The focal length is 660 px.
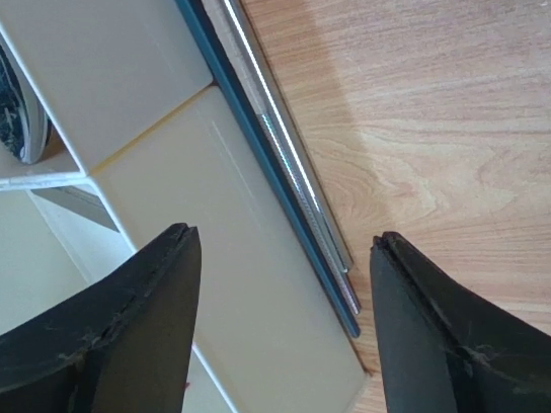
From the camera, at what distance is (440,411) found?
81 mm

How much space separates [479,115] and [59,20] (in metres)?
0.138

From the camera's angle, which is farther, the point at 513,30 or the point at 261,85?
the point at 261,85

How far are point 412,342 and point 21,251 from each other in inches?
14.83

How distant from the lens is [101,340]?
84mm

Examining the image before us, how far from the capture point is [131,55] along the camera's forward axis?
0.229m

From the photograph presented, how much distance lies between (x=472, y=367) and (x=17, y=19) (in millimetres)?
178

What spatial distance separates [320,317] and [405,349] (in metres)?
0.201

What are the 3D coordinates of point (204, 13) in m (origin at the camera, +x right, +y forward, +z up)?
(-0.027, 0.242, 0.073)

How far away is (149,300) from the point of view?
0.102 m

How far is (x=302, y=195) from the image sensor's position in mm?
270

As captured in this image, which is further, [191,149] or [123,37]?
[191,149]

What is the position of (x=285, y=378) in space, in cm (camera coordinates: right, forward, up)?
(0.4, 28.1, -7.2)

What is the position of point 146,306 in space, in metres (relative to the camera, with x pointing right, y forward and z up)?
(-0.020, 0.100, -0.015)

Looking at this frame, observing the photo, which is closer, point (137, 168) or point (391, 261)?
point (391, 261)

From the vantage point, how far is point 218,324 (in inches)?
10.03

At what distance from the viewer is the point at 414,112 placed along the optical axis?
0.217 metres

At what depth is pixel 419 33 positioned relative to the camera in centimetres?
19.8

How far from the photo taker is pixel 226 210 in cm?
26.1

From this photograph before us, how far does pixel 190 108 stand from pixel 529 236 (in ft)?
0.429

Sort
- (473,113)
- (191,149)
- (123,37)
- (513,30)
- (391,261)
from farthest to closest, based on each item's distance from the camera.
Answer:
(191,149) → (123,37) → (473,113) → (513,30) → (391,261)

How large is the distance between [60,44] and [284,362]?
158mm

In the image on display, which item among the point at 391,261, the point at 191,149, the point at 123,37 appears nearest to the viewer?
the point at 391,261
